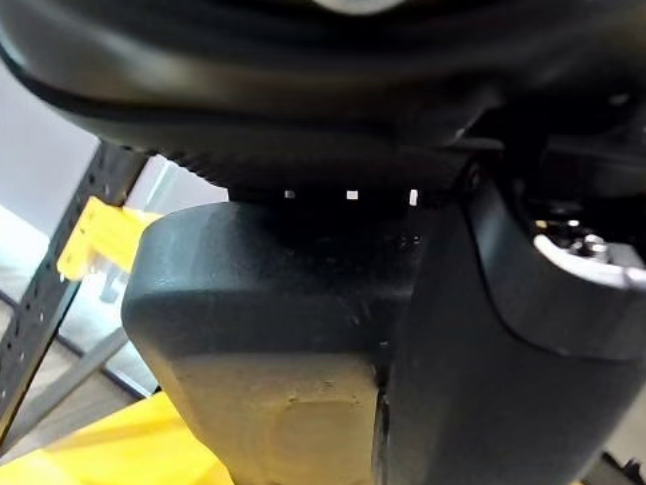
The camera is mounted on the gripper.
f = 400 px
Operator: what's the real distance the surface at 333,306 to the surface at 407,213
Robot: They're about 29 mm apart.
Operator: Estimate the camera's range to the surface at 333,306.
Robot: It's about 87 mm away.
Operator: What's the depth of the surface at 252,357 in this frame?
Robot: Roughly 91 mm from the viewpoint.
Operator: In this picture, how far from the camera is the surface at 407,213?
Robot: It's about 95 mm away.
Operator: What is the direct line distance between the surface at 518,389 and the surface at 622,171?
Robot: Around 39 mm.
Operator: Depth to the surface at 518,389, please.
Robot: About 64 mm.
